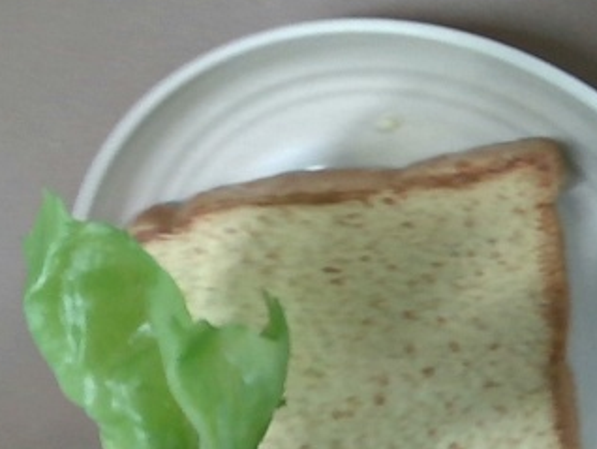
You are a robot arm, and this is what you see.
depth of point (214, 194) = 21.0 cm
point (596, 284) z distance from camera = 18.8 cm
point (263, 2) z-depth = 20.4 cm
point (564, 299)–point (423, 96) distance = 6.1 cm
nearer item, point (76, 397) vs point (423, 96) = point (76, 397)
